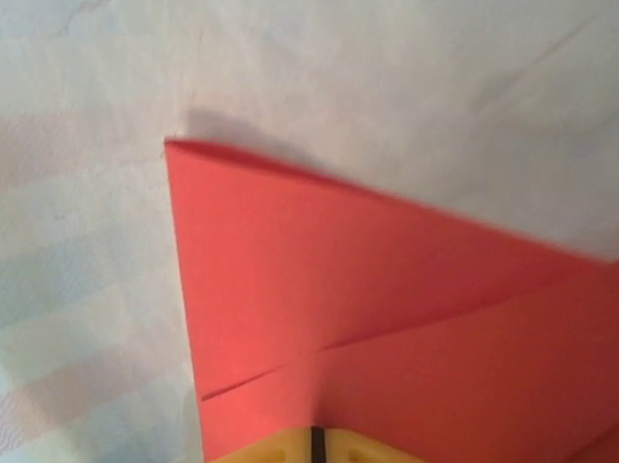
The difference in camera distance, pixel 60,152 minus pixel 415,154, is 0.075 m.
From the viewpoint, pixel 176,103 is farther than pixel 394,71 by approximately 0.033 m.
Going straight from pixel 334,226 to pixel 357,135 covers 0.013 m.
Of pixel 334,226 and pixel 9,161, the one with the larger depth is pixel 9,161.
In this image, the depth of pixel 357,135 is roughly 0.068 m.
distance from pixel 60,152 to pixel 176,103 is roughly 0.060 m
